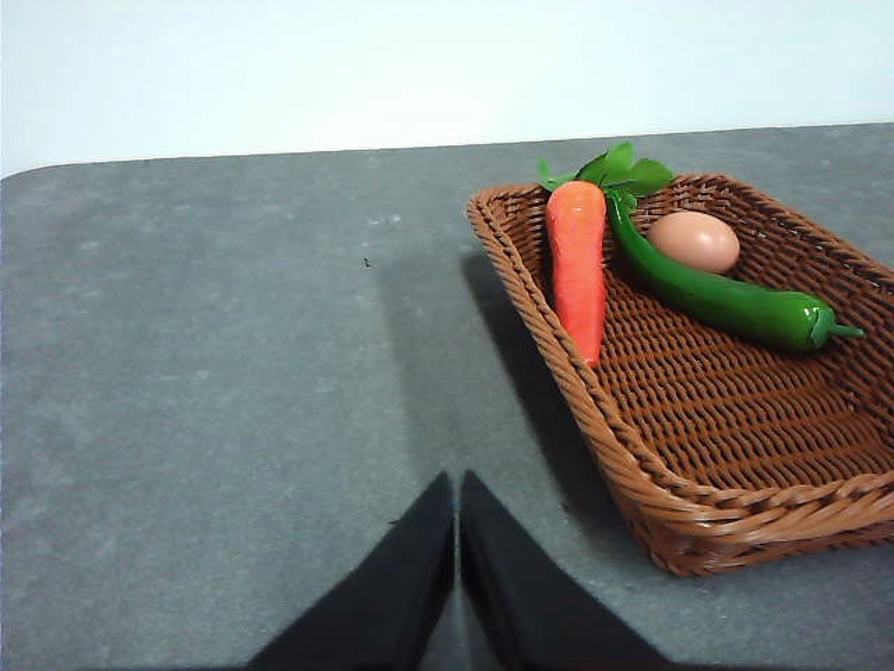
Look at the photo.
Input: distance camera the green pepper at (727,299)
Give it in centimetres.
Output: Around 35.8 cm.
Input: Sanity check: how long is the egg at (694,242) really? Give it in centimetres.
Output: I'd guess 5.5 cm.
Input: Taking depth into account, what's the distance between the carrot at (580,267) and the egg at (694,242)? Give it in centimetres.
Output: roughly 9.1 cm
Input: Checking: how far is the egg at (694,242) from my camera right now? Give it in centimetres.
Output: I'd estimate 40.2 cm.
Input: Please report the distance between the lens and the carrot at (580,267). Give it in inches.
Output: Close to 14.2 in.
